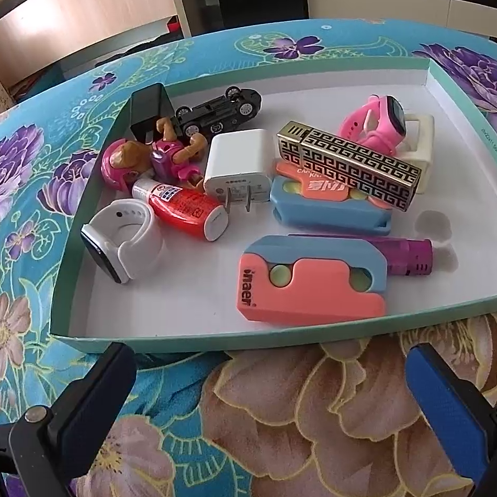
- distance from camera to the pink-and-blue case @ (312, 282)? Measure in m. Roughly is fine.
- 0.14 m
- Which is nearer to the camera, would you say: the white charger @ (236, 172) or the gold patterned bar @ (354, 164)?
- the gold patterned bar
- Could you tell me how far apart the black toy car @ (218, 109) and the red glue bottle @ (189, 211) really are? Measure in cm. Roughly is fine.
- 10 cm
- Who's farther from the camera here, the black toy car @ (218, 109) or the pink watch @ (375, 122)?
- the black toy car
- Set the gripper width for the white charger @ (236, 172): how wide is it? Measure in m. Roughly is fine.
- 0.04 m
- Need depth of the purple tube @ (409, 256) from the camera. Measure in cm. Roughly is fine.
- 16 cm
